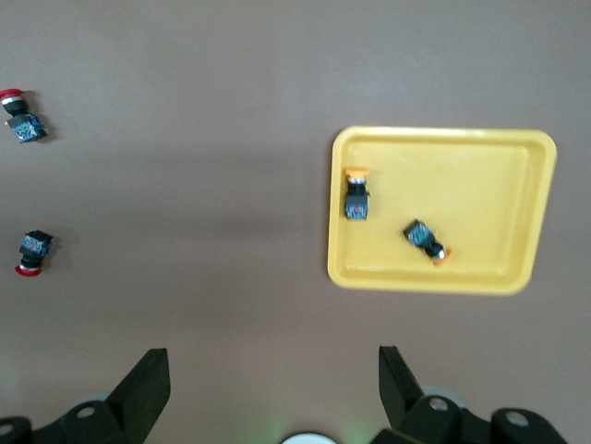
Please work out how wide the yellow tray at column 476, row 184 is.
1. 0.34 m 2. 0.48 m
1.
Estimate how far from the lens the yellow tray at column 476, row 184 is.
1. 0.17 m 2. 0.57 m 3. 0.09 m 4. 0.31 m
2.
